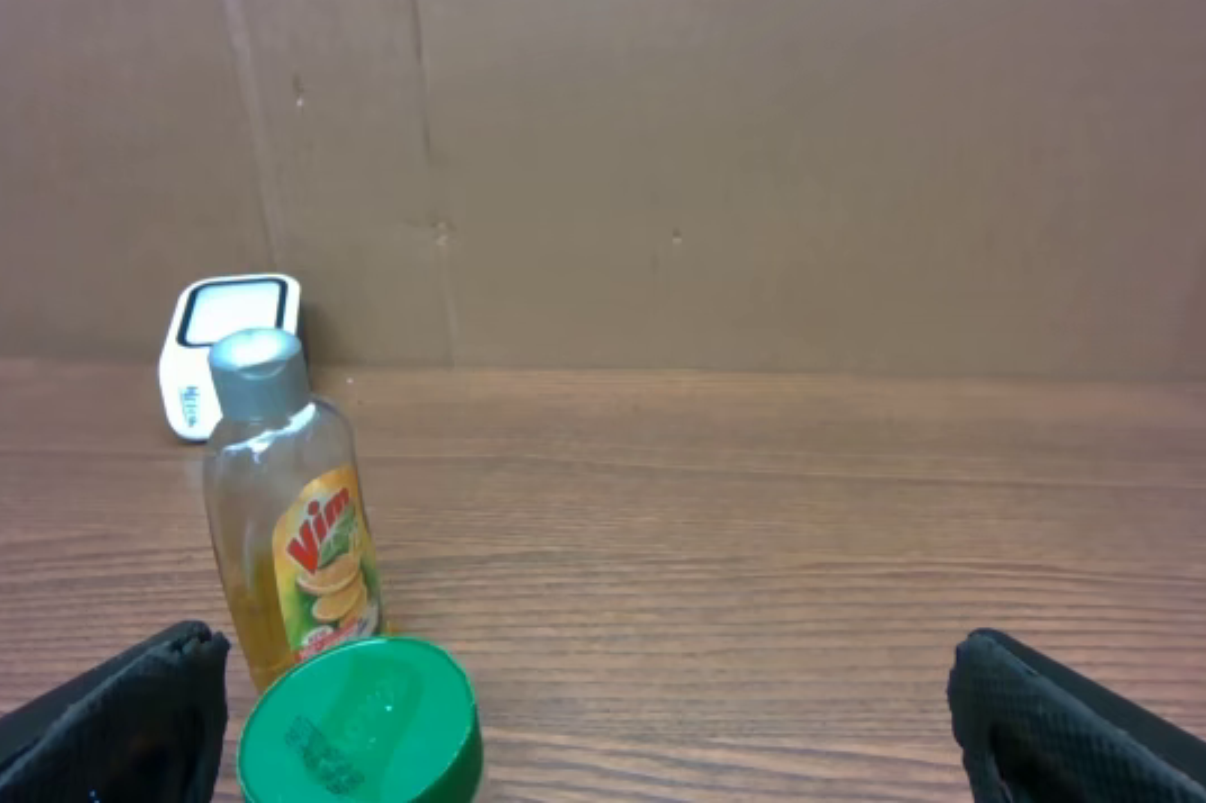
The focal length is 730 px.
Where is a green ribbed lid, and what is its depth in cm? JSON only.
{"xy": [363, 727], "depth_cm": 20.7}
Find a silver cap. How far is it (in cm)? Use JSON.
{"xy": [257, 356], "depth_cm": 25.2}
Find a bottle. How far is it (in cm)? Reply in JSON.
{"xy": [282, 477], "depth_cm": 26.2}
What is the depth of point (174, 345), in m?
0.52
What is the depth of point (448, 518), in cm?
43.9
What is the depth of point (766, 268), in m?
0.59
